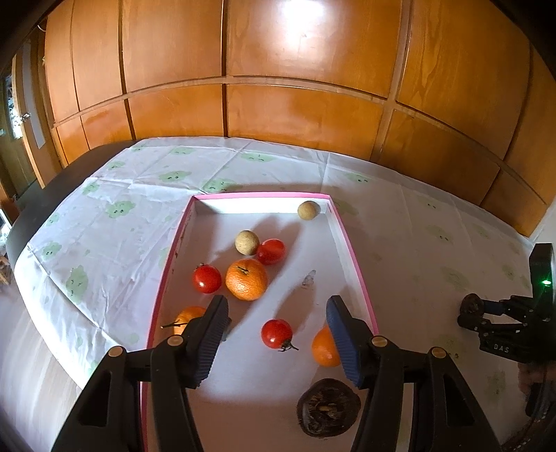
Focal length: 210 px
Ranking the objects by how close they appear to the image's bottom edge, closest first, does the dark brown chestnut-like fruit near [329, 408] rank above the pale round fruit near [247, 242]? -> Yes
To move the red tomato near [207, 280] onto the spot of the dark brown chestnut-like fruit near [329, 408] by the shortest path, which way does it go in the image, left or right? -> Right
Is `depth(the dark brown chestnut-like fruit near [329, 408]) - depth(the pale round fruit near [247, 242])` positive or negative? -> Negative
